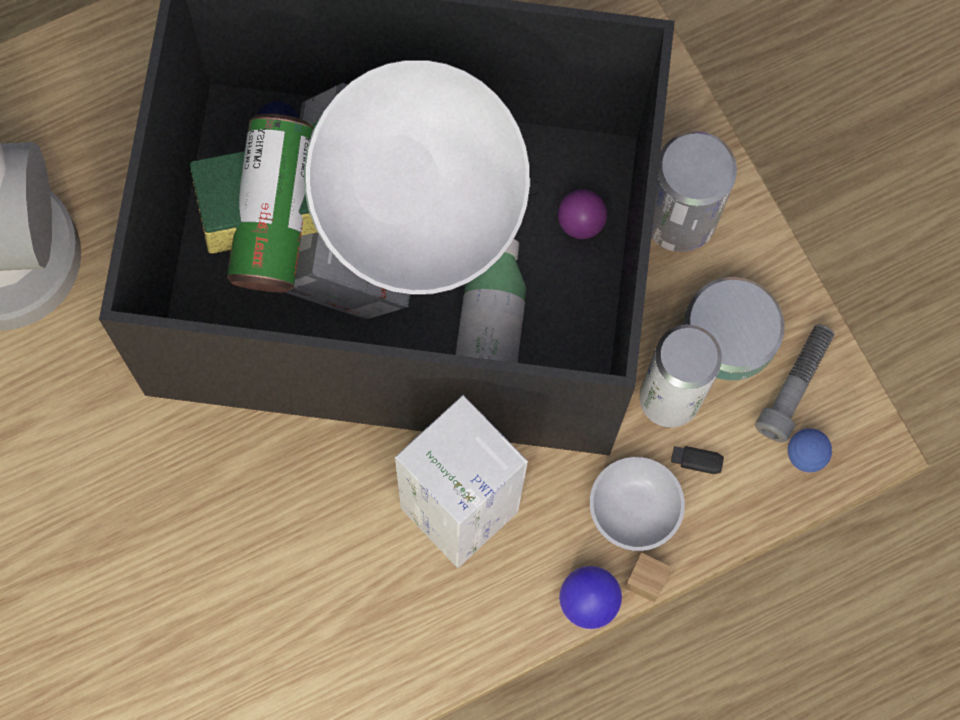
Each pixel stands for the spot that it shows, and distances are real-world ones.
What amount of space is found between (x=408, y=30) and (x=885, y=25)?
127.9 centimetres

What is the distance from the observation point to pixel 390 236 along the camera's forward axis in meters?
1.48

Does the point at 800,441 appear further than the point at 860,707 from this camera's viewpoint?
No

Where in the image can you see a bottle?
(494, 311)

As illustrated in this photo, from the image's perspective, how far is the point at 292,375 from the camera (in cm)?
145.6

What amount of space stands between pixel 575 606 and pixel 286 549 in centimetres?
24.8

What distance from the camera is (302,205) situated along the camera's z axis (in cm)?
145.7

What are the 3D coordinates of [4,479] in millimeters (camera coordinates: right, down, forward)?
(-401, 101, 1562)

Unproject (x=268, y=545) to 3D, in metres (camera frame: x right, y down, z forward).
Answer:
(-0.177, 0.155, 1.550)

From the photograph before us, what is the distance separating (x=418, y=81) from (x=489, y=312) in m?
0.21

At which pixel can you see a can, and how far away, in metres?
(691,190), 1.514 metres

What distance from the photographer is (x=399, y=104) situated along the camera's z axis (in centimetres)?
146.7

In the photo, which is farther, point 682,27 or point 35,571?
point 682,27

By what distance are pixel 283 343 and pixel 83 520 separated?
0.30 m

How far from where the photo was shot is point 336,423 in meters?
1.58

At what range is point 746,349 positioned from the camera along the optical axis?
1568 millimetres

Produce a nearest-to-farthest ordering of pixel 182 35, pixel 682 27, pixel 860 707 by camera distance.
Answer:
pixel 182 35, pixel 860 707, pixel 682 27

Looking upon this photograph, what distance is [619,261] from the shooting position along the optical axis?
1.62m

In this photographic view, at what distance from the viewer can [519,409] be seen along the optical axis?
1.47 meters
